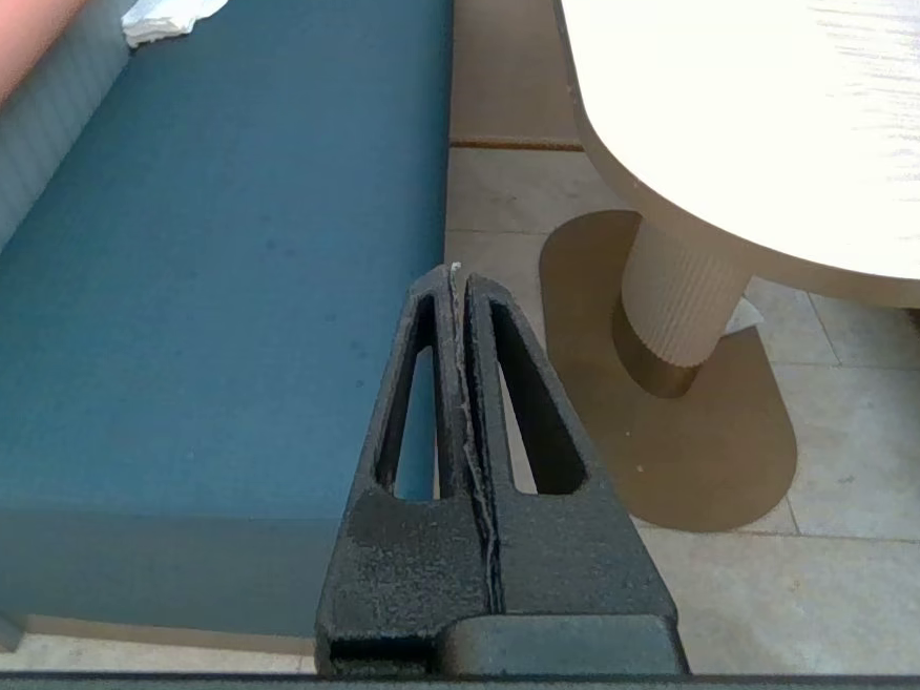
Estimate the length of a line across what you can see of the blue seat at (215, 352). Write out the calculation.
Real span ≈ 115.5 cm
Endpoints: (40, 613), (451, 2)
Span in the image = √((451 − 40)² + (613 − 2)²) = 736 px
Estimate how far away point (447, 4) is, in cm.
126.7
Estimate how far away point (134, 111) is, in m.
1.004
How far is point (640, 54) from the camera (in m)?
0.490
